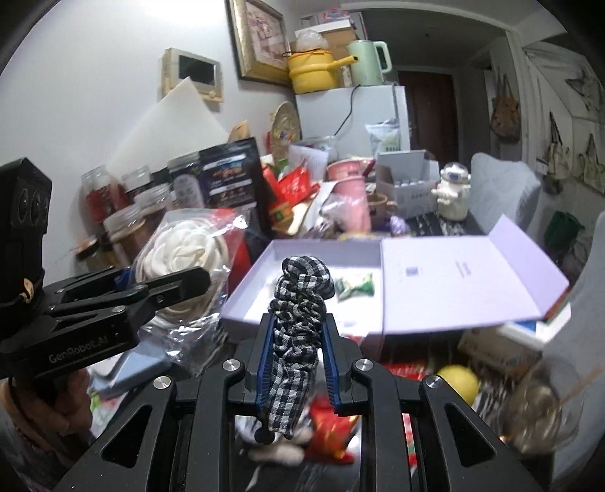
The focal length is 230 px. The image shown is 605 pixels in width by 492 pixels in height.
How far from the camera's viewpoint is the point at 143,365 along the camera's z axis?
0.265 m

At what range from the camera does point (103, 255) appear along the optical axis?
327 mm

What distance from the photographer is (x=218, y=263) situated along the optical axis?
0.152m

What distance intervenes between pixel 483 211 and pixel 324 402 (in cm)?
73.3

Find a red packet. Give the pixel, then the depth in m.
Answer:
(333,424), 0.173 m

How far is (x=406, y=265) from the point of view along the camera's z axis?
1.073 ft

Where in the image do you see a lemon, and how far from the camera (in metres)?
(458,382), 0.167 metres

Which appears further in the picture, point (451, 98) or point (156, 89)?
point (451, 98)

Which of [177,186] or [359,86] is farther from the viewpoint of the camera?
[359,86]

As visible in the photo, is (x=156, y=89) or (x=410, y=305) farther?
(x=156, y=89)

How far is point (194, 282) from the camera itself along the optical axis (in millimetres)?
136

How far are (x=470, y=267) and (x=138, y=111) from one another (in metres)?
0.720

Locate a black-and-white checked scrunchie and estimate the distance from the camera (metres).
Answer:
[301,303], 0.114 metres

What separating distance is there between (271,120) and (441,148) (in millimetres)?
3310

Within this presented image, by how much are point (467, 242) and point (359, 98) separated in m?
0.837

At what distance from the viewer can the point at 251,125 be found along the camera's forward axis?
78.2cm

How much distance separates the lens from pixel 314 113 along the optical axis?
93.6cm

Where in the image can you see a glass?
(541, 409)

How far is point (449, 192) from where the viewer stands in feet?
1.710

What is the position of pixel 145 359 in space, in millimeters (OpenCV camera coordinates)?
(-232, 154, 275)

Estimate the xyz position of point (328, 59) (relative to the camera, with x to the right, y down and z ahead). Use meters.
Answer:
(0.139, -0.890, 0.759)

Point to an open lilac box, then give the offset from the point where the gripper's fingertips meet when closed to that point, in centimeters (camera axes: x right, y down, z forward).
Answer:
(246,303), offset (-8.8, 4.0, 25.3)
